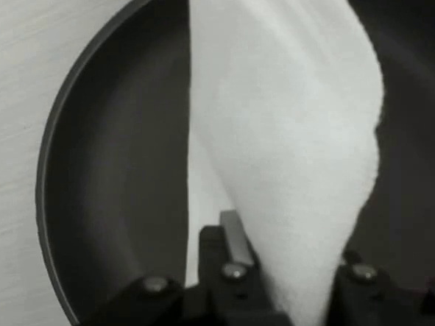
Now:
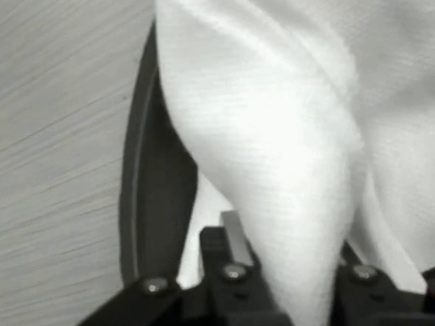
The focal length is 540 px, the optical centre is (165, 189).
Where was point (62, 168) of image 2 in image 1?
out of view
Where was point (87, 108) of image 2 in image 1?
[1, 132]
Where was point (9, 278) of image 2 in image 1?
out of view
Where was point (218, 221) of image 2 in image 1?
moved
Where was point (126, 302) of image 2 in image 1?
on the gripper
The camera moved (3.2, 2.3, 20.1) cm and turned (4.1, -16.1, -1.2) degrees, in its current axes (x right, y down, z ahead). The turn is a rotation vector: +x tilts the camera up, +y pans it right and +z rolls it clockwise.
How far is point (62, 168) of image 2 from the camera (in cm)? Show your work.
Match in image 1: out of view, so can't triangulate
Estimated depth ~ 27.6 cm
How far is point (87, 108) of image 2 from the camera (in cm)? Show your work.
Match in image 1: (1, 132)
Lens distortion: small
Corrected for the turn = (1, 132) rotated by (-4.1, 16.1, 1.2) degrees = (159, 171)
Shift in x = 159 - 87 = 72 px
Pixels from centre = 159 - 165 = -6 px
Depth = (focal length * move right - pixels from centre * move ahead) / shift = (540 * 3.2 - (-6) * 20.1) / 72 = (1728 - (-120.6)) / 72 = 1848.6 / 72 = 25.7 cm
